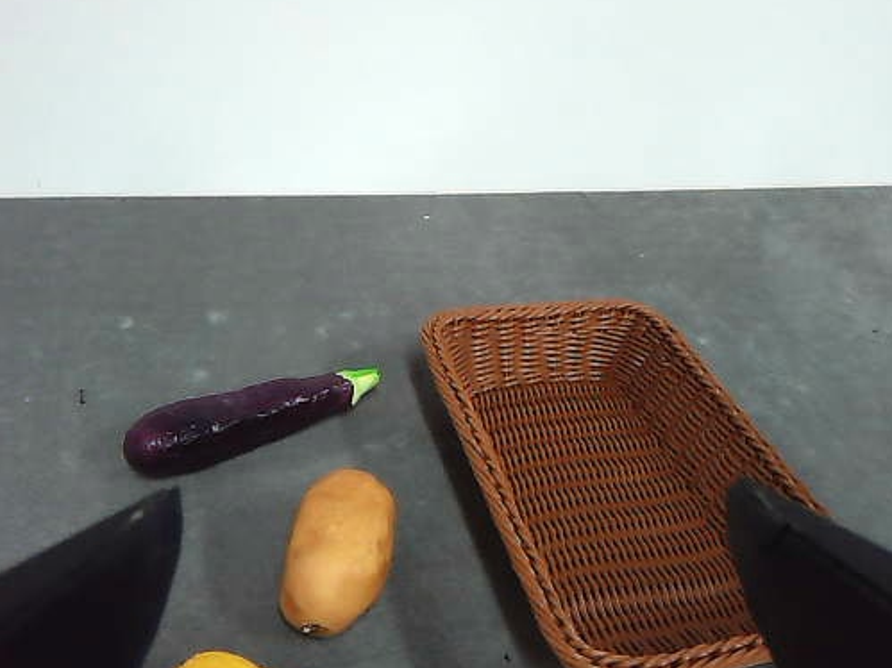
To bring the orange-brown potato within the gripper's grasp, should the gripper travel toward the camera image's right side? No.
From the camera's perspective, should a hand pushing the orange-brown potato sideways away from the gripper start on its left or right side? Right.
Would an arrow drawn from the gripper pointing toward the purple eggplant aim to the left or right? Left.
